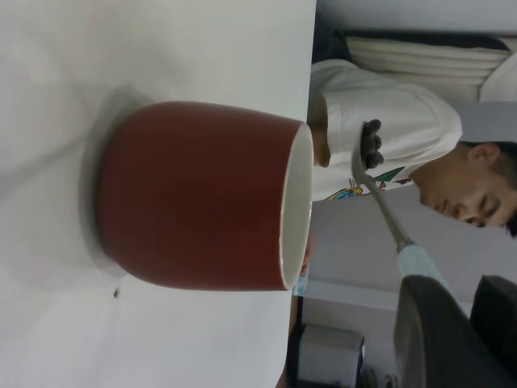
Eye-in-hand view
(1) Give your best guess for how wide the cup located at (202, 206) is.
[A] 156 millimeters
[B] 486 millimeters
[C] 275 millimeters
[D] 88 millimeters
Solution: D
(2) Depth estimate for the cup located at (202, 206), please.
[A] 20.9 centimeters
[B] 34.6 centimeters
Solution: A
